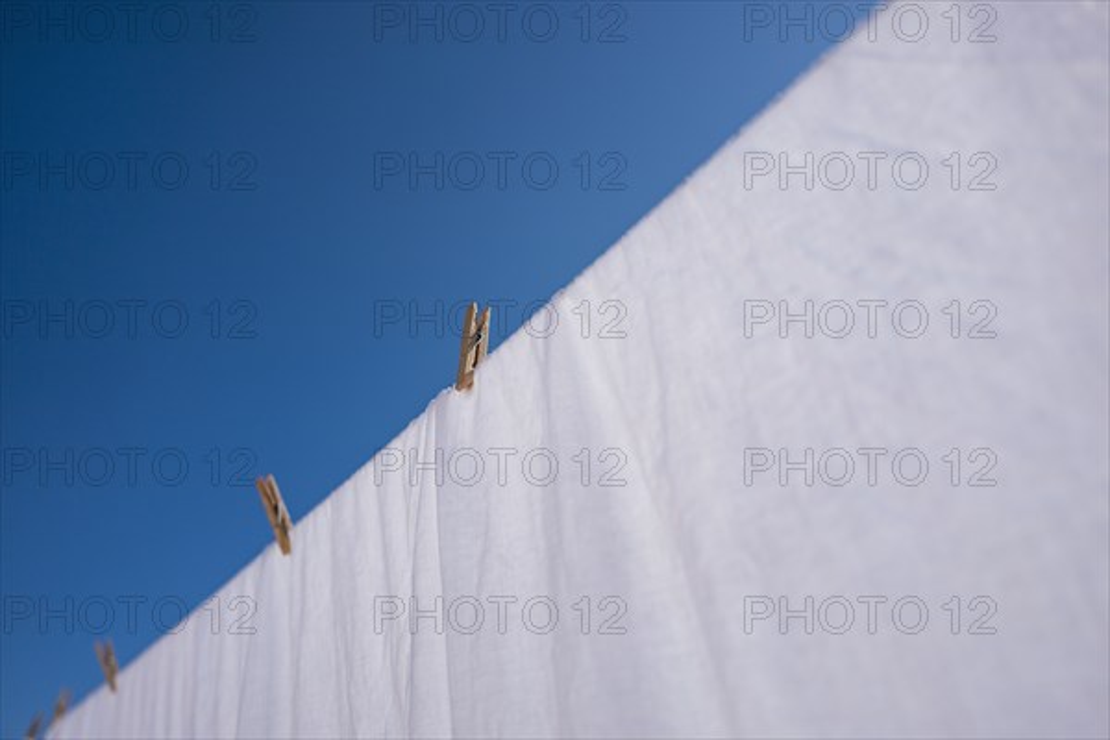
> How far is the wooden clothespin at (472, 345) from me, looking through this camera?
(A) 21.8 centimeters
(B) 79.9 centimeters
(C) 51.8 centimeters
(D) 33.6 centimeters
C
